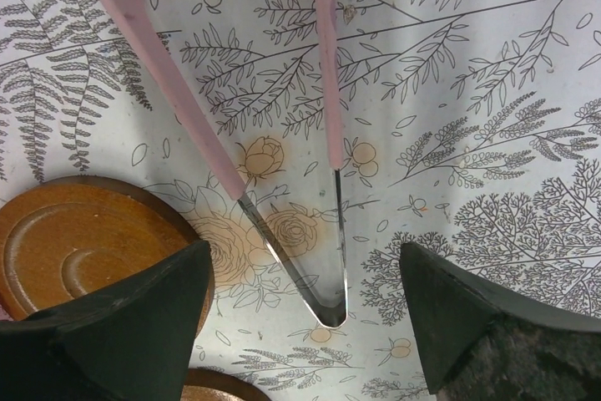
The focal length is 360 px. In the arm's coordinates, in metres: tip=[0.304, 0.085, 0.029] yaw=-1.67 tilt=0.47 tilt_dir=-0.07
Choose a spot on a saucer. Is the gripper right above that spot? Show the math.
Saucer: at (74, 247)
Spot straight below the gripper: (306, 221)
Gap right in the image ~ -0.111 m
Gap up in the image ~ -0.010 m
Image right, in the arm's axes = (cos(yaw), sin(yaw)) = (cos(-1.67), sin(-1.67)) = (-0.099, -0.995)
Image up, in the arm's axes = (-sin(yaw), cos(yaw)) = (0.995, -0.099)
Move = gap right * image right + gap up * image up = -0.111 * (-0.099, -0.995) + (-0.010) * (0.995, -0.099) = (0.001, 0.111) m
New position = tip + move = (0.304, 0.085) + (0.001, 0.111) = (0.305, 0.196) m
Length of the move = sqrt(0.001**2 + 0.111**2) = 0.111 m
Lined up (within 0.02 m)? 0.111 >= 0.02, so no
